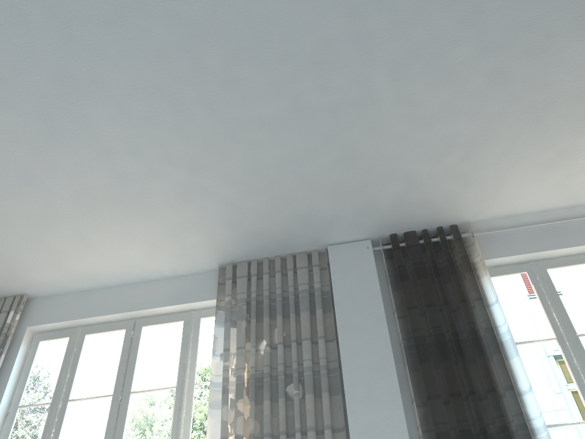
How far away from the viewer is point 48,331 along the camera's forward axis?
464cm

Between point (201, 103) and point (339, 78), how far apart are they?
0.90m

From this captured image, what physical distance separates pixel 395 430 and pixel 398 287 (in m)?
1.17

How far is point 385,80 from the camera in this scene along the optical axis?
321cm

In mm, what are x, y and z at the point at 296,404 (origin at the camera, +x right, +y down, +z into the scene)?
(26, 1241, 3524)

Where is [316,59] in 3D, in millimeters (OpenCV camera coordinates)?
(144, -1009, 3078)

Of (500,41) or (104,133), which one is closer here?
(500,41)

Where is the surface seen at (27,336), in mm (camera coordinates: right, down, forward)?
(-2380, 998, 4554)

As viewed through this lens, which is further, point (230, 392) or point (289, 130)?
point (230, 392)

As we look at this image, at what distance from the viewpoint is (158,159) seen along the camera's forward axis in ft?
11.8

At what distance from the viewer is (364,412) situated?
3.38 meters

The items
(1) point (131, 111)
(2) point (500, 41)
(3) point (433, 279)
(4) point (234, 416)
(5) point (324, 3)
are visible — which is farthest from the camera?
(3) point (433, 279)

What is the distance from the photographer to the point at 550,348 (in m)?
3.66

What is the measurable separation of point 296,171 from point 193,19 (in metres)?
1.31

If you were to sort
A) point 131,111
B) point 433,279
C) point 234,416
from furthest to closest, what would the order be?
point 433,279, point 234,416, point 131,111

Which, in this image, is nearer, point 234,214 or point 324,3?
point 324,3

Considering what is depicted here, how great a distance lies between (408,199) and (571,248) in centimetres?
138

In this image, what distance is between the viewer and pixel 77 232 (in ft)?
13.6

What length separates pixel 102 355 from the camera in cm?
434

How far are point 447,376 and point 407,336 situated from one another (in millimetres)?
456

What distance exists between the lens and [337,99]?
10.8 feet

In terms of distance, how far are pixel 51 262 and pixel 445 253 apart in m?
3.34

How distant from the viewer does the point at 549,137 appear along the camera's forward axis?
3610mm
